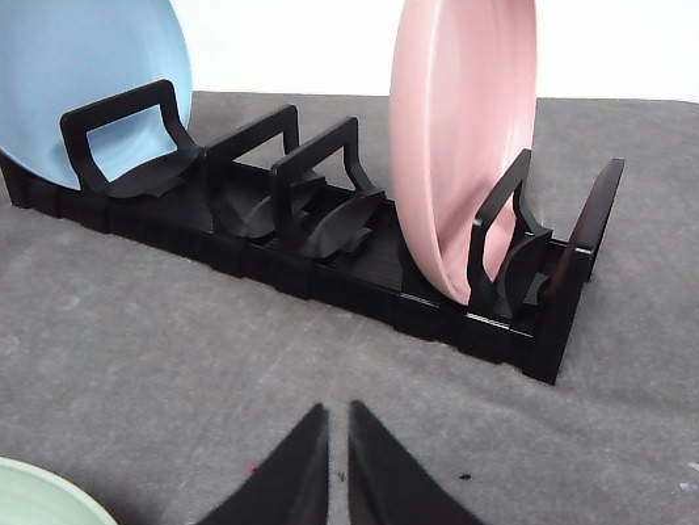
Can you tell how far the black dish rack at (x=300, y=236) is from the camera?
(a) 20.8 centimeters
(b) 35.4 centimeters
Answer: b
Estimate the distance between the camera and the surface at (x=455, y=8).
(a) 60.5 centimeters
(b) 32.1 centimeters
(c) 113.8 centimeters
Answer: b
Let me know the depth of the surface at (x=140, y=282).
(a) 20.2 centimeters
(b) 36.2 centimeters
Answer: b
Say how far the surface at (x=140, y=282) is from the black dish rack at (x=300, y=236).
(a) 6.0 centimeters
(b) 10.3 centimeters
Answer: b
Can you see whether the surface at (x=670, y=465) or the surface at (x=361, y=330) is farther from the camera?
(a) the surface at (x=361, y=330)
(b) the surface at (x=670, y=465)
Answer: a
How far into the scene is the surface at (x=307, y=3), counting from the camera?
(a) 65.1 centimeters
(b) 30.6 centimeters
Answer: a
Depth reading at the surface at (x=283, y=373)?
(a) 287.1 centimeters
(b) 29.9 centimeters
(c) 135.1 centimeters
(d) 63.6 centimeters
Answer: b
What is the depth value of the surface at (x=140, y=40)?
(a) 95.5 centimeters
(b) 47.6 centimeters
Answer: b
